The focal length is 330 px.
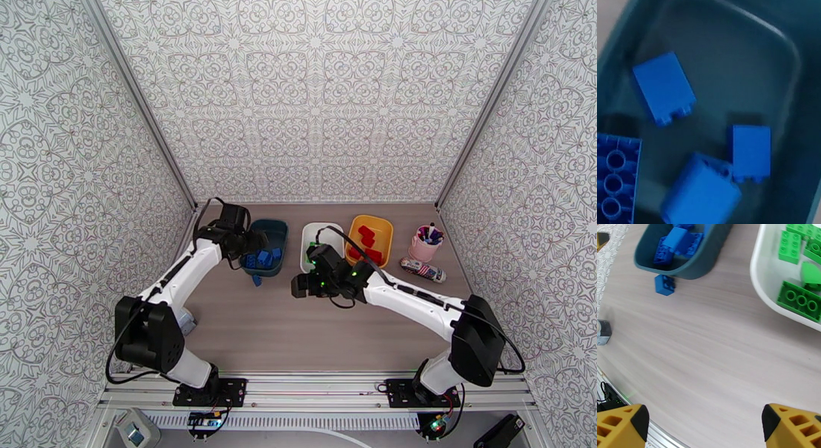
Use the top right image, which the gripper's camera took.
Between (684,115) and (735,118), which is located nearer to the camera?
(684,115)

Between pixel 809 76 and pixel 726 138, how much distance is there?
0.088 metres

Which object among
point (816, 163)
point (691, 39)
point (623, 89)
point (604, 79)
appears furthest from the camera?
point (691, 39)

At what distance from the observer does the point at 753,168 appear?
24.2cm

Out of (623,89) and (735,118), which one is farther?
(735,118)

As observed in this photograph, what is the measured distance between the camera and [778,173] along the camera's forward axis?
9.91 inches

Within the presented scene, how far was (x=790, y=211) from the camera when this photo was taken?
217 millimetres

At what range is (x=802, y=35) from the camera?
0.865ft

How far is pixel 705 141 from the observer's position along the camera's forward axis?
252 millimetres

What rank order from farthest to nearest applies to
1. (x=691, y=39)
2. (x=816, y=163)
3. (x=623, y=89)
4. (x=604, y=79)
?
(x=691, y=39)
(x=623, y=89)
(x=816, y=163)
(x=604, y=79)

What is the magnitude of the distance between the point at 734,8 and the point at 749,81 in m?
0.066

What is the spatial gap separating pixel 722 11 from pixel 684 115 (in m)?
0.097

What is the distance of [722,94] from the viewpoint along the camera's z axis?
26.3 centimetres

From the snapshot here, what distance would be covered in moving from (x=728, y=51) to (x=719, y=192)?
0.121 metres

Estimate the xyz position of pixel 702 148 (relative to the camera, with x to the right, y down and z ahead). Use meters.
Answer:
(-0.005, 0.028, 0.251)

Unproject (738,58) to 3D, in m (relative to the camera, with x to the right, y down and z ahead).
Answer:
(0.025, -0.045, 0.271)

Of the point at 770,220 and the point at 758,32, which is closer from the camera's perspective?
the point at 770,220

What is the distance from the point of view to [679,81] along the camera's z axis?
0.226m

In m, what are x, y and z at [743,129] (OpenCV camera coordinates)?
(0.026, 0.012, 0.244)

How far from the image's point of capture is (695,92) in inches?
10.08

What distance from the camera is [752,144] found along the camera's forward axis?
244 millimetres

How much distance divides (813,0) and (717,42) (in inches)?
3.41

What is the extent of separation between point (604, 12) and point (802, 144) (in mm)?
188
